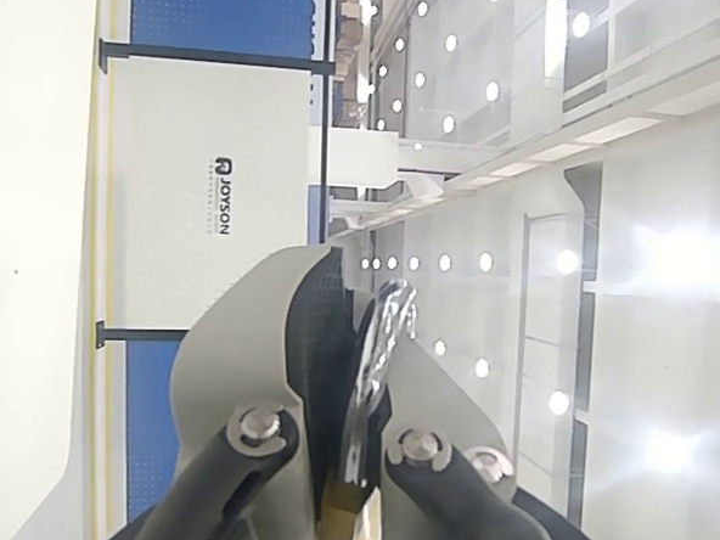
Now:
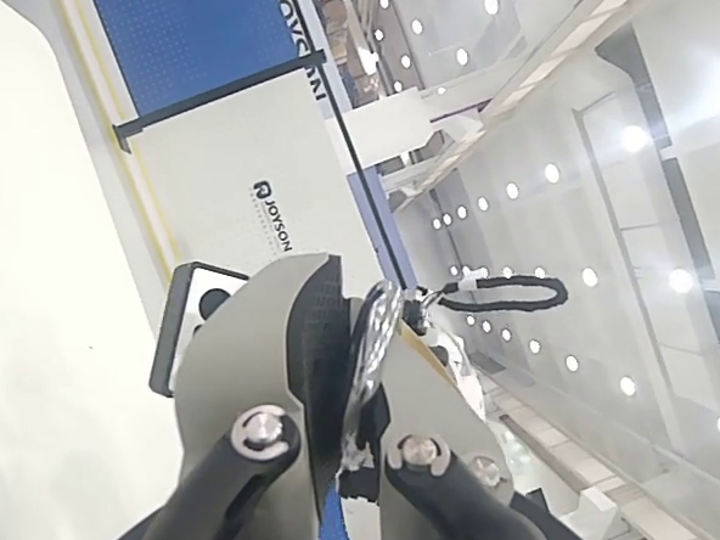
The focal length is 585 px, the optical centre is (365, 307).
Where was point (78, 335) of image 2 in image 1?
[15, 251]
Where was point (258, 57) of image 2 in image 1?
[270, 41]
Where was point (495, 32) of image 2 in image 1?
[486, 116]
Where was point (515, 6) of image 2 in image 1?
[511, 102]
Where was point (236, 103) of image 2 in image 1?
[230, 74]
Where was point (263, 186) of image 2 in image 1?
[225, 163]
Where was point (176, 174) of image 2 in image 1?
[142, 114]
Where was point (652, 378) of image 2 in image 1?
hidden
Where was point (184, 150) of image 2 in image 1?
[160, 94]
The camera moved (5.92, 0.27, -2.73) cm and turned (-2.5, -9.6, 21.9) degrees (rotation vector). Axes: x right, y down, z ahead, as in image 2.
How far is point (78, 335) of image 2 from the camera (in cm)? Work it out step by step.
Same point in image 1: (15, 251)
Lens distortion: too large to triangulate
Estimated depth ≈ 51.7 cm
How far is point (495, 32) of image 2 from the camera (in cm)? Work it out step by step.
Same point in image 1: (486, 116)
Lens distortion: small
Corrected for the turn = (486, 116) rotated by (2.5, 9.6, -21.9) degrees = (502, 27)
Parallax in x = 502 − 495 = 7 px, too small to triangulate
Estimated depth ≈ 610.2 cm
